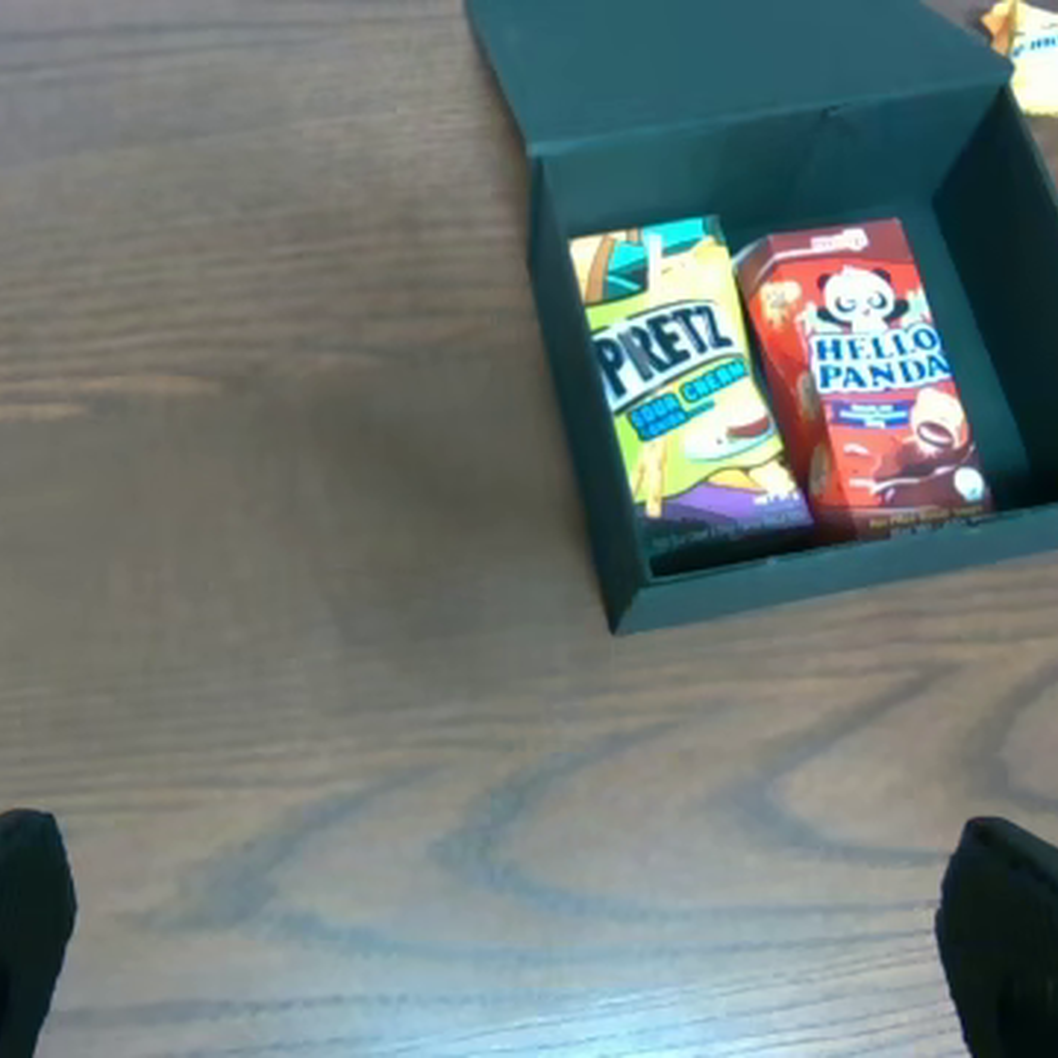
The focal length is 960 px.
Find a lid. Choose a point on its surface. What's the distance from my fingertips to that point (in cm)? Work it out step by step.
Where the fingertips would meet: pixel (489, 868), depth ≈ 9.5 cm
Lid: pixel (612, 69), depth ≈ 40.8 cm
Forward = object depth - fingertip depth = 40.8 - 9.5 = 31.3 cm
Right of the fingertips ≈ 5.0 cm
Down from the fingertips ≈ -23.2 cm
Straight-line distance = sqrt(forward^2 + right^2 + down^2) = sqrt(31.3^2 + 5.0^2 + (-23.2)^2) = 39.3 cm
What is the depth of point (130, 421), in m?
0.426
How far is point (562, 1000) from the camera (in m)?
0.354
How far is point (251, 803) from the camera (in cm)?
37.7
